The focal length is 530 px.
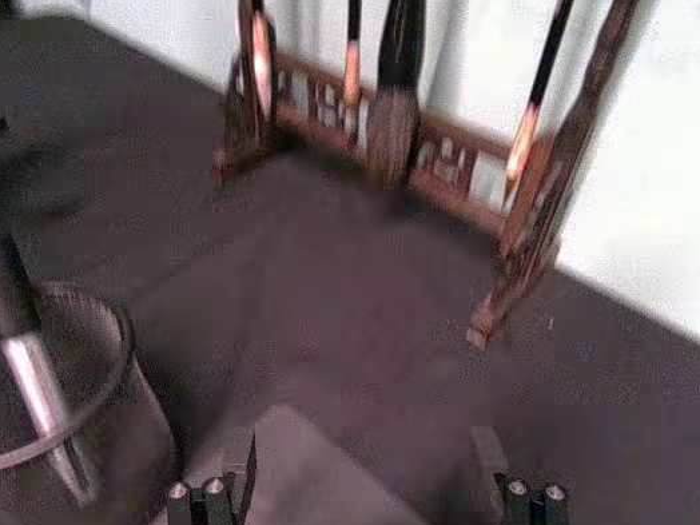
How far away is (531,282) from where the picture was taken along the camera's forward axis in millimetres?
355

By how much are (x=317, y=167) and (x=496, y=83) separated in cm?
17.7

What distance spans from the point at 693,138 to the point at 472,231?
160 mm

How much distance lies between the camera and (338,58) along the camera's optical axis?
0.436 m

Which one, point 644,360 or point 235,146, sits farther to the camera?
point 235,146

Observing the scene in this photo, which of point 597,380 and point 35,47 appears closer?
point 597,380

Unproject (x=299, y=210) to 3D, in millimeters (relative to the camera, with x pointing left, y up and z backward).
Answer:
(40, 42, -425)

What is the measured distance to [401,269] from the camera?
379 millimetres

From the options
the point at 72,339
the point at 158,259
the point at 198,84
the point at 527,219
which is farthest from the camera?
the point at 198,84

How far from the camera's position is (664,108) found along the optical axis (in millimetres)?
286

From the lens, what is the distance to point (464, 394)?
1.002 ft

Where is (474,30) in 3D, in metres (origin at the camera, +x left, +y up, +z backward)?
(-0.079, 0.147, -0.338)

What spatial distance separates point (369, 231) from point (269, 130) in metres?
0.125

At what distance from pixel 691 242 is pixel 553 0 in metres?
0.161

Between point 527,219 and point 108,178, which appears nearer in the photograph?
point 527,219

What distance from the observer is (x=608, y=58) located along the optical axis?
0.786 feet

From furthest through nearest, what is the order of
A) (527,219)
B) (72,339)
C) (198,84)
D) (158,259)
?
(198,84) → (158,259) → (527,219) → (72,339)

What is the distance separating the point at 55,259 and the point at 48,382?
18.9cm

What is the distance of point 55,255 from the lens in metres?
0.380

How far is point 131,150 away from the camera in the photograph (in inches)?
19.02

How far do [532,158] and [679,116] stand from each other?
0.265ft

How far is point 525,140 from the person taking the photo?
280 millimetres

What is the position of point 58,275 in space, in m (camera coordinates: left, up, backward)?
(0.207, -0.009, -0.365)
